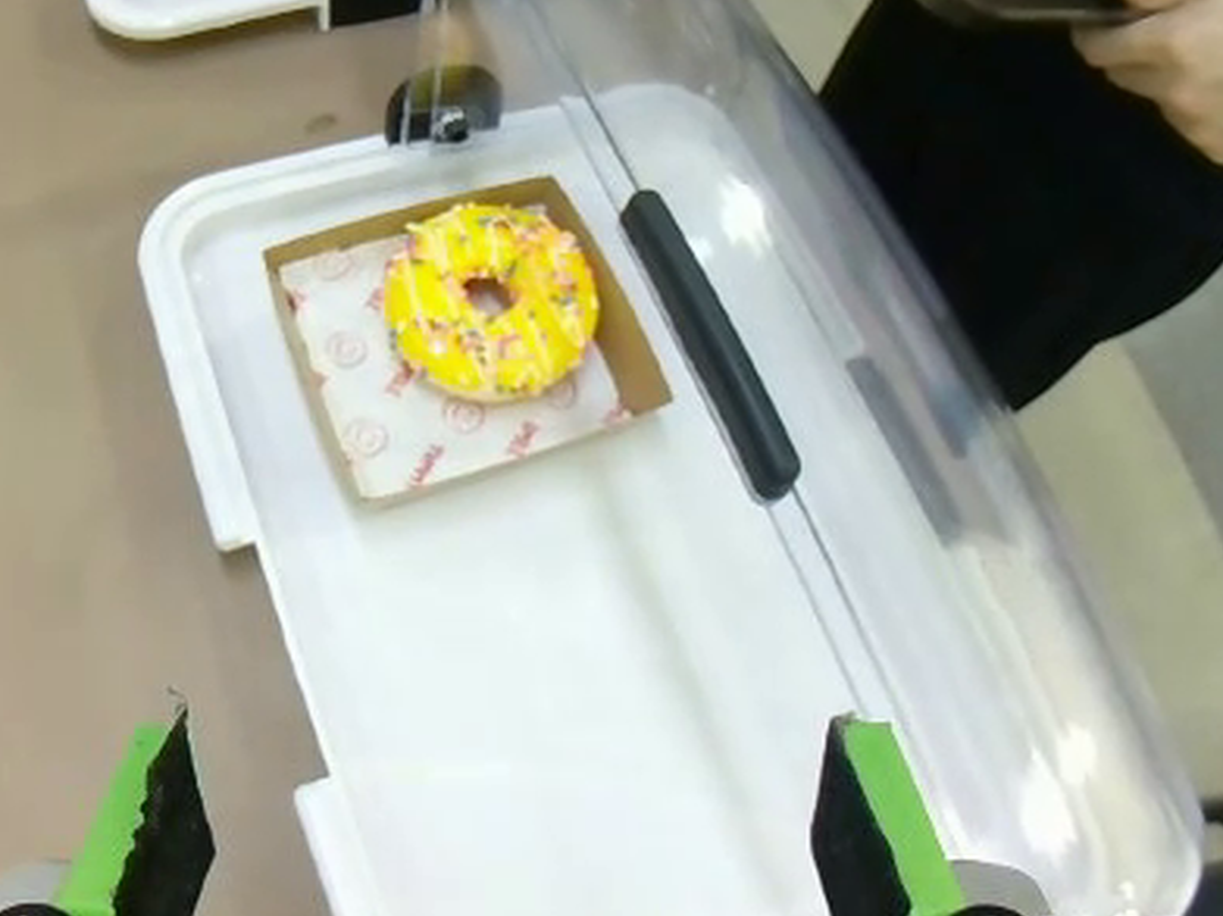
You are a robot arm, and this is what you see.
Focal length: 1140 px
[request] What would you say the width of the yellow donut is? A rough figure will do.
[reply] 91 mm
